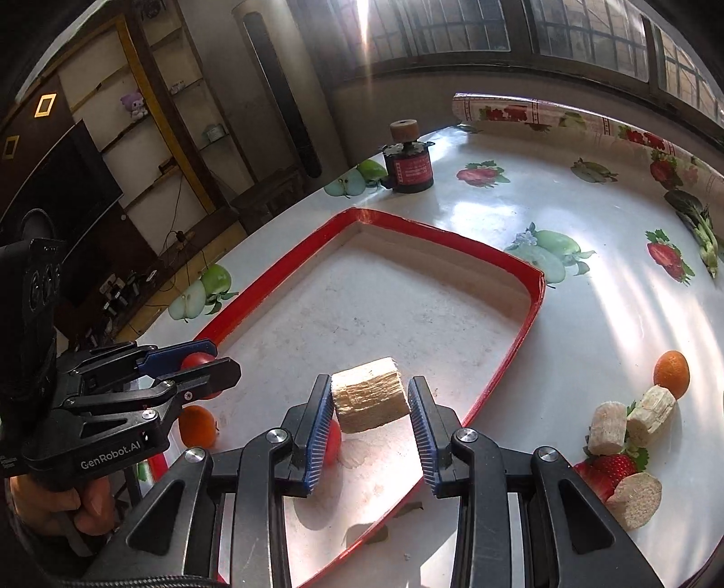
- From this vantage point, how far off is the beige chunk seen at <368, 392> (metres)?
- The beige chunk seen at <368, 392> sits about 0.109 metres away.
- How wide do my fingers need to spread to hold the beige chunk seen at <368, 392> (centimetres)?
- My estimate is 2.8 centimetres.
